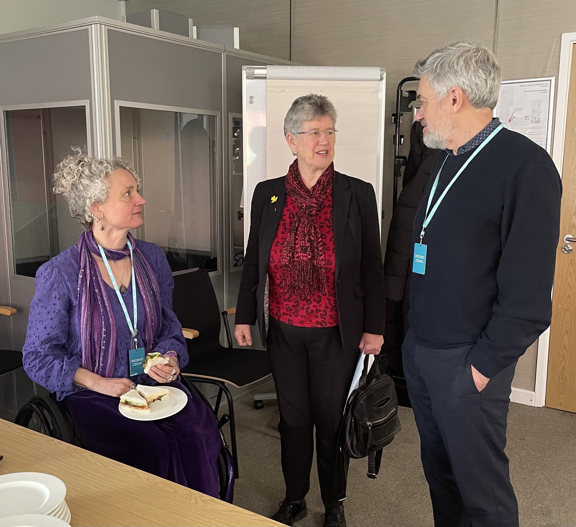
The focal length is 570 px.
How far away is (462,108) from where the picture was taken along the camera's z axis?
5.38 ft

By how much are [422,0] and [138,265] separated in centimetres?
288

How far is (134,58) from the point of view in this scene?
2947 millimetres

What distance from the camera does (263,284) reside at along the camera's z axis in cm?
232

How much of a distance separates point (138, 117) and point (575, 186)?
2.69 meters

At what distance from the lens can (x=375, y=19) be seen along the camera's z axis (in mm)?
4086

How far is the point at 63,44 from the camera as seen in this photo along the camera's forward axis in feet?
9.41

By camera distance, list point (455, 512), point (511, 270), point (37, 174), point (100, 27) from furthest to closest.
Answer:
point (37, 174) > point (100, 27) > point (455, 512) > point (511, 270)

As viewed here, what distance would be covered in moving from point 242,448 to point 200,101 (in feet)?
6.64

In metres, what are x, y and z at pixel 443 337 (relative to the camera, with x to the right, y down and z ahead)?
(0.47, 0.22, 1.70)

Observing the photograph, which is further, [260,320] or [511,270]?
[260,320]

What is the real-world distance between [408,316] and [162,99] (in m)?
1.98

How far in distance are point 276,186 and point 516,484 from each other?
6.21ft

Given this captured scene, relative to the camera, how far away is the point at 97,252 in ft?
6.95

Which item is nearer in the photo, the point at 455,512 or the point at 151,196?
the point at 455,512

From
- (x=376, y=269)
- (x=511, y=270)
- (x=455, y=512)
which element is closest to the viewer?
(x=511, y=270)

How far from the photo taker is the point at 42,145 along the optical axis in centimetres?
320

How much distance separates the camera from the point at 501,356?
1.56 m

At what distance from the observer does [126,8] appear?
5.34 m

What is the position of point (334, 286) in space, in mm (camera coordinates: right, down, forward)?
(185, 91, 2260)

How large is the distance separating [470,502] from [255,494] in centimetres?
124

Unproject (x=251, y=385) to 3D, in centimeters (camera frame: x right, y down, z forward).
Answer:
(-26, 87, 404)

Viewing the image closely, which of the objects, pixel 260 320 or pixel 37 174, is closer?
pixel 260 320
